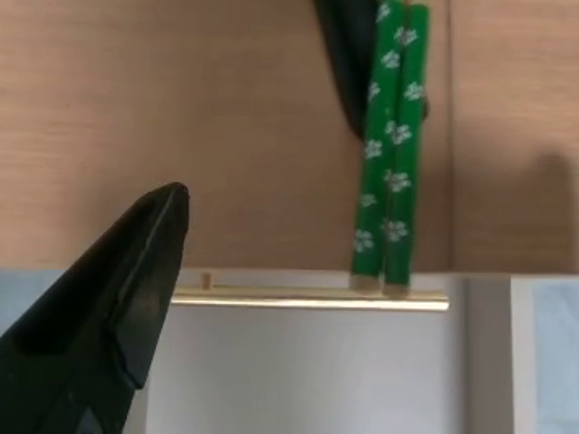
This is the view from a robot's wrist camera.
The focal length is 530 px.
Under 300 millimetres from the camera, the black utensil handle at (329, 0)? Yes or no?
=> yes
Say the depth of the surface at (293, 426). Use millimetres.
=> Estimated at 543 millimetres.
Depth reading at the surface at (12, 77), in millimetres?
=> Around 165 millimetres.
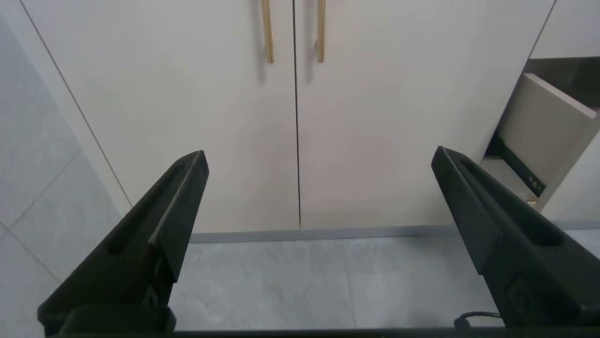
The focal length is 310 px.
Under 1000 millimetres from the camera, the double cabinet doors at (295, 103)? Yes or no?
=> yes
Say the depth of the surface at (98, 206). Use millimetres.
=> Estimated at 657 millimetres.
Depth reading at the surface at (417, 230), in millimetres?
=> Around 901 millimetres.
